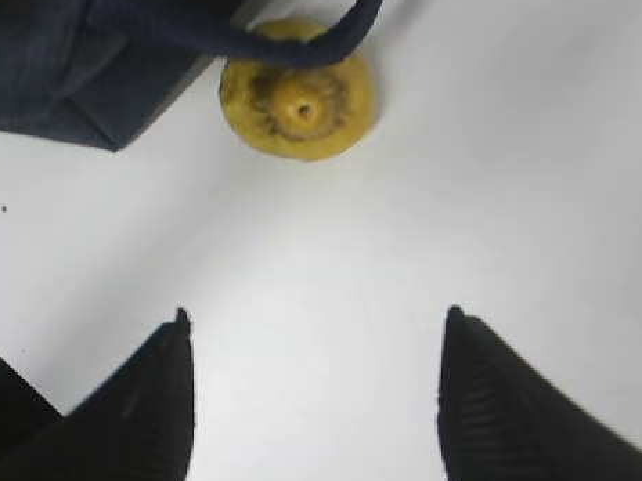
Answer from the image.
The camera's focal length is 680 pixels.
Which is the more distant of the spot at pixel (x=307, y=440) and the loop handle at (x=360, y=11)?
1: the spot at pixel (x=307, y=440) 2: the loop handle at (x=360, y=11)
1: the spot at pixel (x=307, y=440)
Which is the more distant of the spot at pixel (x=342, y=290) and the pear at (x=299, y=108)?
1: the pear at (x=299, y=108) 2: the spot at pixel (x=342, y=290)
2: the spot at pixel (x=342, y=290)
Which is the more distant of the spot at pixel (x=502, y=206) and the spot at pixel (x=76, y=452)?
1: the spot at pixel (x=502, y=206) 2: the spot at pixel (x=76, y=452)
1: the spot at pixel (x=502, y=206)
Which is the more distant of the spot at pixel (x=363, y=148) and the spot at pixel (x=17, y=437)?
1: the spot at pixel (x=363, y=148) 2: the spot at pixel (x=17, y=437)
2: the spot at pixel (x=17, y=437)
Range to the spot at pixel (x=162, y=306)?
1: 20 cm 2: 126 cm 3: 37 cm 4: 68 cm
3: 37 cm
